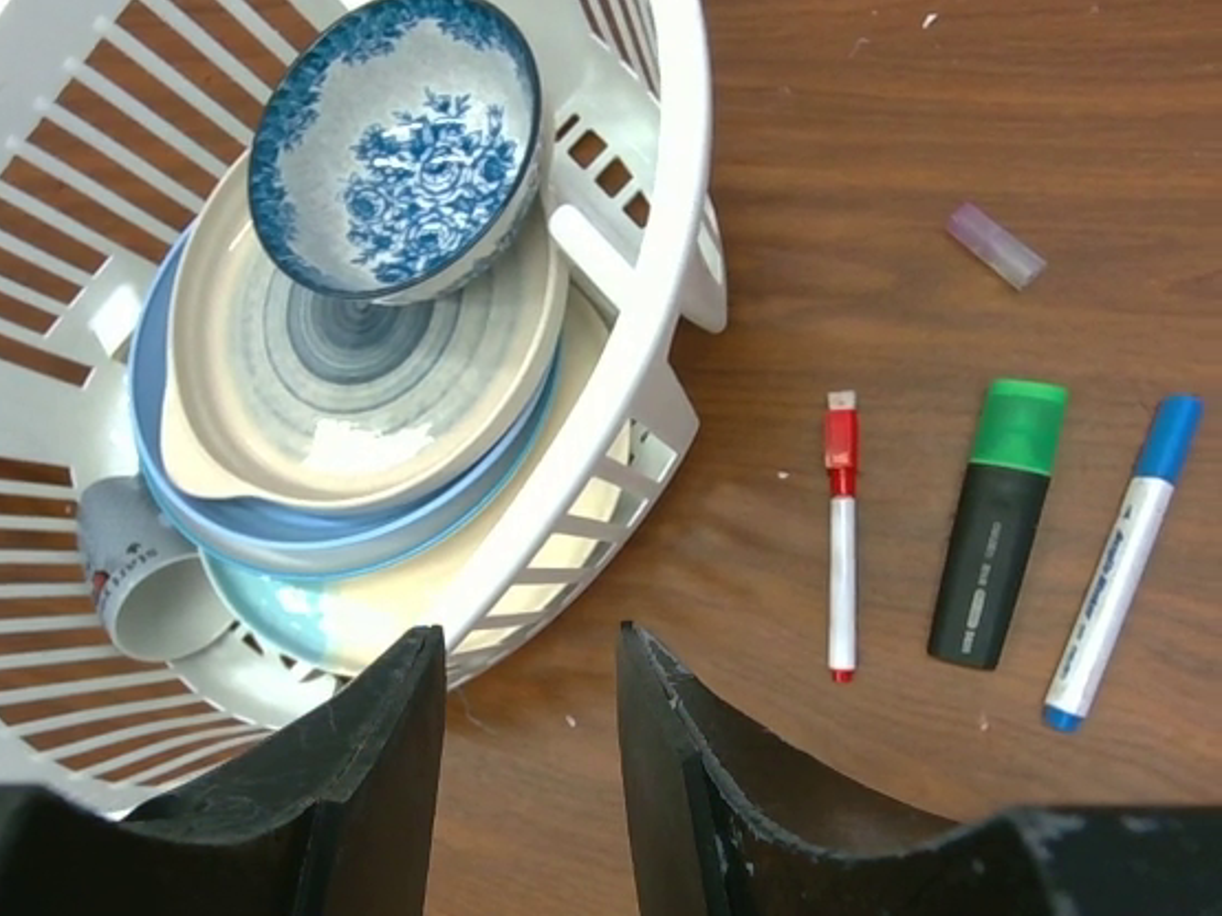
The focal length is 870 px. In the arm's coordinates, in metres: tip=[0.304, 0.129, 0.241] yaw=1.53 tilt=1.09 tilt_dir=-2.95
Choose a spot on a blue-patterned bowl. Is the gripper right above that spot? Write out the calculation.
Blue-patterned bowl: at (397, 144)
Where the gripper would land: (763, 665)
Gap right in the picture ~ -0.122 m
Gap up in the picture ~ 0.211 m
Picture right, in the arm's axes = (cos(yaw), sin(yaw)) = (cos(1.53), sin(1.53)) = (0.041, 0.999)
Picture up, in the arm's axes = (-sin(yaw), cos(yaw)) = (-0.999, 0.041)
Move = gap right * picture right + gap up * picture up = -0.122 * (0.041, 0.999) + 0.211 * (-0.999, 0.041) = (-0.216, -0.113) m
New position = tip + move = (0.304, 0.129) + (-0.216, -0.113) = (0.088, 0.016) m
Length of the move = sqrt((-0.216)**2 + (-0.113)**2) = 0.244 m
Lined up (within 0.02 m)? 0.244 >= 0.02, so no
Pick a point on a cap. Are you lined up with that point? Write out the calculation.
Cap: at (1024, 412)
Where the gripper would land: (763, 665)
Gap right in the picture ~ 0.100 m
Gap up in the picture ~ 0.088 m
Picture right, in the arm's axes = (cos(yaw), sin(yaw)) = (cos(1.53), sin(1.53)) = (0.041, 0.999)
Picture up, in the arm's axes = (-sin(yaw), cos(yaw)) = (-0.999, 0.041)
Move = gap right * picture right + gap up * picture up = 0.100 * (0.041, 0.999) + 0.088 * (-0.999, 0.041) = (-0.084, 0.104) m
New position = tip + move = (0.304, 0.129) + (-0.084, 0.104) = (0.220, 0.233) m
Length of the move = sqrt((-0.084)**2 + 0.104**2) = 0.134 m
Lined up (within 0.02 m)? 0.134 >= 0.02, so no
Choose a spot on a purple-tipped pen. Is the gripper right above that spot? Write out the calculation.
Purple-tipped pen: at (974, 227)
Where the gripper would land: (763, 665)
Gap right in the picture ~ 0.090 m
Gap up in the picture ~ 0.165 m
Picture right, in the arm's axes = (cos(yaw), sin(yaw)) = (cos(1.53), sin(1.53)) = (0.041, 0.999)
Picture up, in the arm's axes = (-sin(yaw), cos(yaw)) = (-0.999, 0.041)
Move = gap right * picture right + gap up * picture up = 0.090 * (0.041, 0.999) + 0.165 * (-0.999, 0.041) = (-0.161, 0.097) m
New position = tip + move = (0.304, 0.129) + (-0.161, 0.097) = (0.143, 0.226) m
Length of the move = sqrt((-0.161)**2 + 0.097**2) = 0.188 m
Lined up (within 0.02 m)? 0.188 >= 0.02, so no
